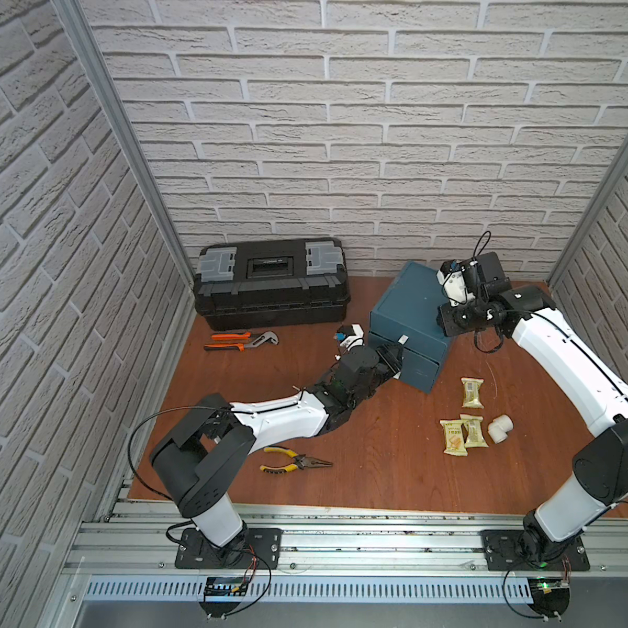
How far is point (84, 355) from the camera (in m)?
0.77
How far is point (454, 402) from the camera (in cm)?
96.9
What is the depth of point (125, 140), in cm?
88.7
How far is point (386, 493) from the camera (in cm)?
83.1
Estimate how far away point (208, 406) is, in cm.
48.8
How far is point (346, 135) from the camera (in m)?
0.91
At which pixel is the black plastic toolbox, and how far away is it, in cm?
(285, 282), 98.8 cm
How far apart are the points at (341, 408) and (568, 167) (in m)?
0.85
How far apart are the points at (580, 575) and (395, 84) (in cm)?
106.3
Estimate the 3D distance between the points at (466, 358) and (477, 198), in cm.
44.2
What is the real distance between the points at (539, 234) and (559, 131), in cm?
31.2
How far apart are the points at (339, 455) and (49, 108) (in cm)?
88.5
